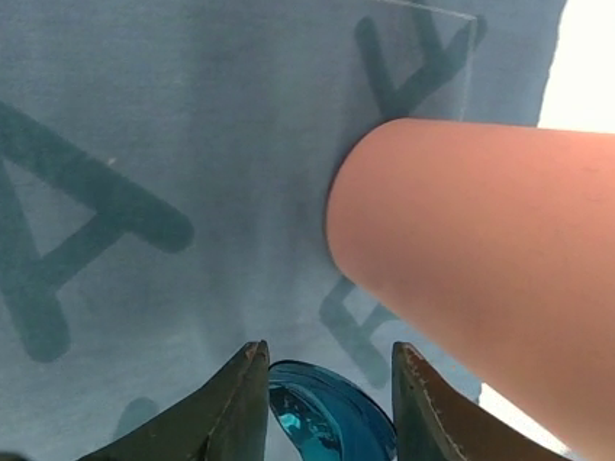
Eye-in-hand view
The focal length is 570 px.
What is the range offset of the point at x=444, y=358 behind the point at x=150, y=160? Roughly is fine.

113 mm.

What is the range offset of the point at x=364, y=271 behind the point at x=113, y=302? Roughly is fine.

31 mm.

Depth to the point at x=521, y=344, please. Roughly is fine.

121 mm.

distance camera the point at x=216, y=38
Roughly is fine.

141 mm.

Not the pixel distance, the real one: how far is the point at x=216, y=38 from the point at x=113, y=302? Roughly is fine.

70 mm.

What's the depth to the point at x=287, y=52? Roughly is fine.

154 mm.

